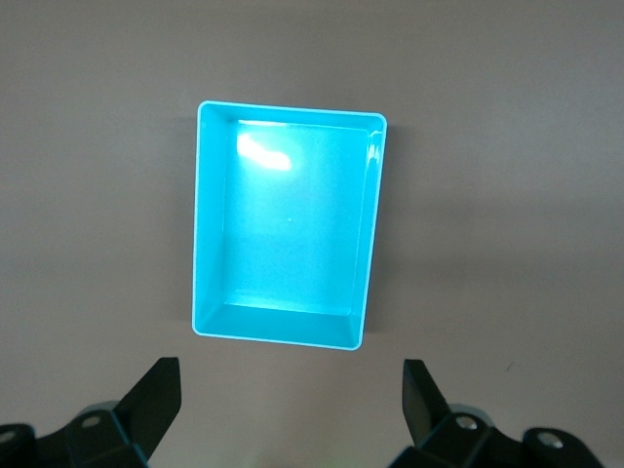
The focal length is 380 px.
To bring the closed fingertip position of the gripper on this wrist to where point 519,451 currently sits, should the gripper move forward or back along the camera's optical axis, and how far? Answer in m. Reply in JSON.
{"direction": "back", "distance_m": 0.066}

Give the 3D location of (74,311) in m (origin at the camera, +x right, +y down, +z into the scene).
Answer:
(-0.418, 0.128, 0.652)

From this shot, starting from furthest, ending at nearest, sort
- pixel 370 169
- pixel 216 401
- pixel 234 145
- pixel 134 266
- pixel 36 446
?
1. pixel 216 401
2. pixel 134 266
3. pixel 234 145
4. pixel 370 169
5. pixel 36 446

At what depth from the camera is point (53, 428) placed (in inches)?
27.42

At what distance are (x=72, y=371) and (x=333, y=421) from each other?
47.8cm

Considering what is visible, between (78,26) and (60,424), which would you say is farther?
(60,424)

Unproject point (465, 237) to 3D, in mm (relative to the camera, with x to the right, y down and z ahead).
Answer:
(240, -1, 601)

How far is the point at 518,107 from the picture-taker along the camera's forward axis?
0.562 metres

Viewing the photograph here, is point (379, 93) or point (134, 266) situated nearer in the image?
point (379, 93)

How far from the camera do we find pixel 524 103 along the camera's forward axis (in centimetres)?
56.0

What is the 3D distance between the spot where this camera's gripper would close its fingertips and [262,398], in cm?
55.7

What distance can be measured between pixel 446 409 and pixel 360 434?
634mm

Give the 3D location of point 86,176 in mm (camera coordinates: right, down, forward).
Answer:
(-370, -99, 607)

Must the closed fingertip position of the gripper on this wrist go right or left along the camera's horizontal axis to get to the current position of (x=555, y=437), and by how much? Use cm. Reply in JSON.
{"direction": "right", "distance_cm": 7.1}

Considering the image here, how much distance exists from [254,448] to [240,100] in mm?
607

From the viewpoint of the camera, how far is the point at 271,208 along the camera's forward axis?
60.4 cm

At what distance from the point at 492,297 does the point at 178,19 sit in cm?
65.4

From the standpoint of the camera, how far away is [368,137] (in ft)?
1.893

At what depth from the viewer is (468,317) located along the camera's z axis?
62.6cm

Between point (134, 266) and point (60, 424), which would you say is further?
point (60, 424)

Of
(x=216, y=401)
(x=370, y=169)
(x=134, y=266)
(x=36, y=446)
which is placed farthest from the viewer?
(x=216, y=401)

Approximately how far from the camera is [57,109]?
1.932ft

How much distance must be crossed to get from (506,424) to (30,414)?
863 millimetres

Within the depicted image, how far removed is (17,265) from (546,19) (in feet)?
3.023

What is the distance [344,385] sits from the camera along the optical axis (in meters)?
0.658

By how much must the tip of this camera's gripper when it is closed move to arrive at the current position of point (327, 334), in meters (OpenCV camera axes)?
(0.028, 0.082, 0.401)

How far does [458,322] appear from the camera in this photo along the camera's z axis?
2.060 ft
